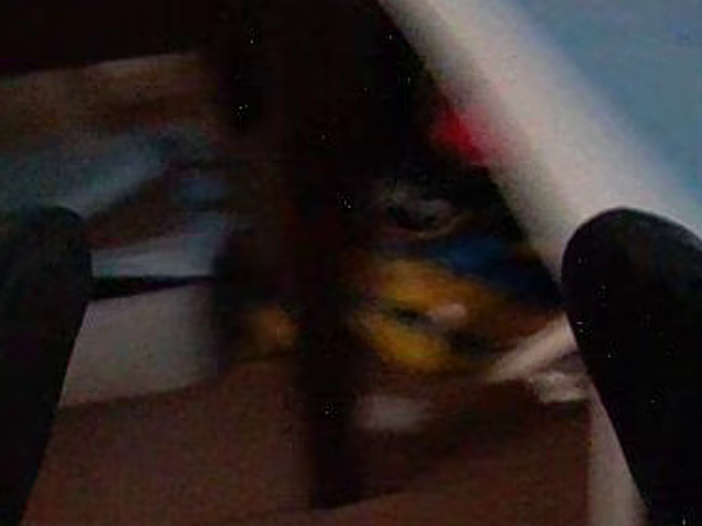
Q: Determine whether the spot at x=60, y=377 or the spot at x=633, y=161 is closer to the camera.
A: The spot at x=60, y=377.
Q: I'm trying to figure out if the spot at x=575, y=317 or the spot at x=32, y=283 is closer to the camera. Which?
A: The spot at x=32, y=283.
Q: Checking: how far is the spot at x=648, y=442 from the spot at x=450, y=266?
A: 82.6 centimetres.
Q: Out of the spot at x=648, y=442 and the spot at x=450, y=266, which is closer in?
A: The spot at x=648, y=442.
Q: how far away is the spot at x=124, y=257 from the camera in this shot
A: 87.4 centimetres.
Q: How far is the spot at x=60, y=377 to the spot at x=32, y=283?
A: 1.7 centimetres.
